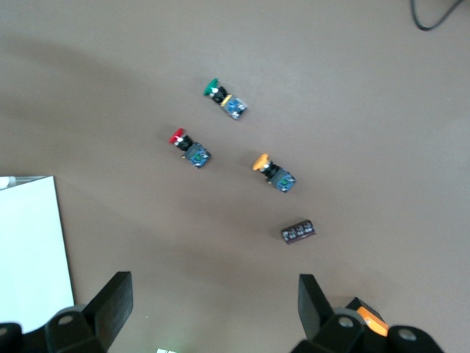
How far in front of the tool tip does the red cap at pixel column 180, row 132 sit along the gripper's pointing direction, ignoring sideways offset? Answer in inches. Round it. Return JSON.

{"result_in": 15}

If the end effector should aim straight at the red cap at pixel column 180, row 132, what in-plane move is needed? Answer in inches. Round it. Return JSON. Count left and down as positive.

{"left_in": 4, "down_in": -4}

